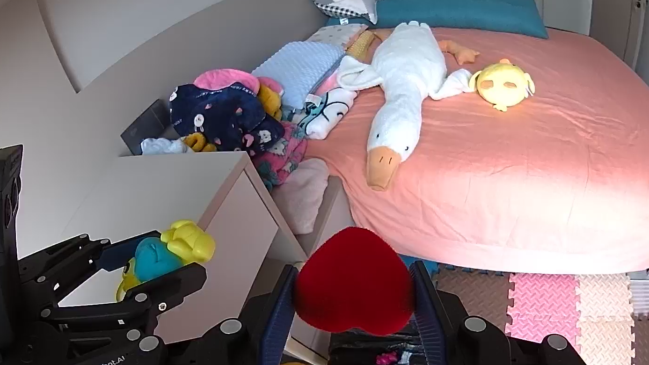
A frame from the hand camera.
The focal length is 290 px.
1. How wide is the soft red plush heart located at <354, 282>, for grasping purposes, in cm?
Best guess: 4.5 cm.
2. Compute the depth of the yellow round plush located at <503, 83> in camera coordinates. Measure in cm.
Roughly 78.8 cm.
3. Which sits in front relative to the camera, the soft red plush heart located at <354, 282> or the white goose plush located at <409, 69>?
The soft red plush heart is nearer.
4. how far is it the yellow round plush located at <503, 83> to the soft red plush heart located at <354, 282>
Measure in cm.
It's about 92.8 cm.
